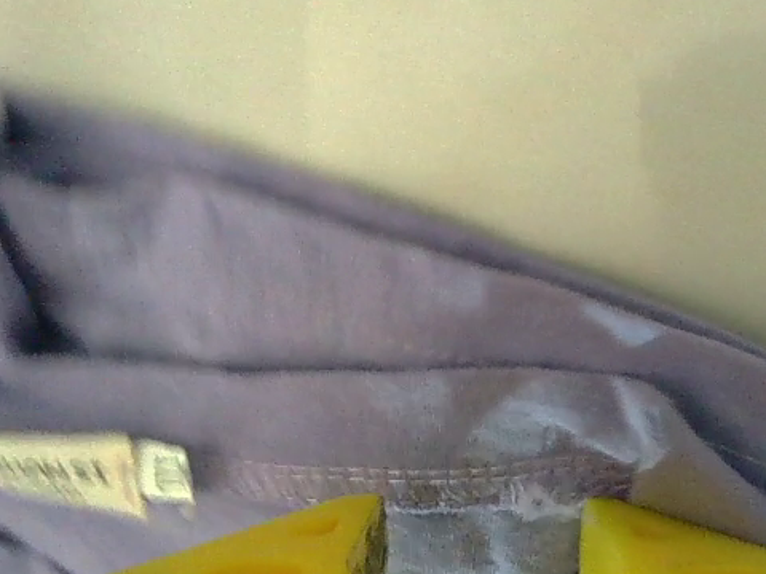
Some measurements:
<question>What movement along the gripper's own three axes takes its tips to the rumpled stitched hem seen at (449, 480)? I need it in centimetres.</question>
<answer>0.6 cm left / 0.2 cm up / 0.7 cm forward.</answer>
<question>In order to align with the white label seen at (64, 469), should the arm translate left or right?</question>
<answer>Left.</answer>
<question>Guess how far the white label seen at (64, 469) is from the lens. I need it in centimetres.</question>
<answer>About 11.5 cm.</answer>
